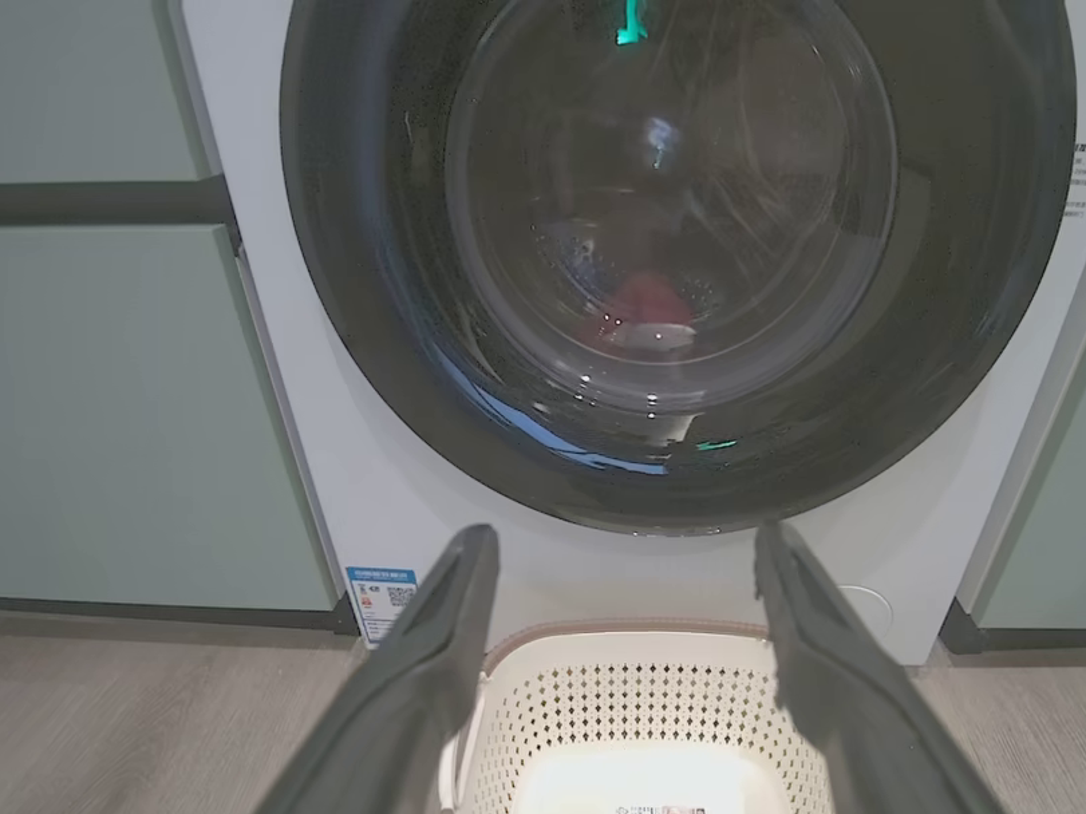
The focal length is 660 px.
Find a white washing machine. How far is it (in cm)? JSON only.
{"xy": [668, 238], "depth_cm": 48.1}
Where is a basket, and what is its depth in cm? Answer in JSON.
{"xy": [632, 738], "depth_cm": 63.2}
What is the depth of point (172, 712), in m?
0.69
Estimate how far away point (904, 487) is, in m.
0.57
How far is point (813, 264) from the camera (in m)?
0.47
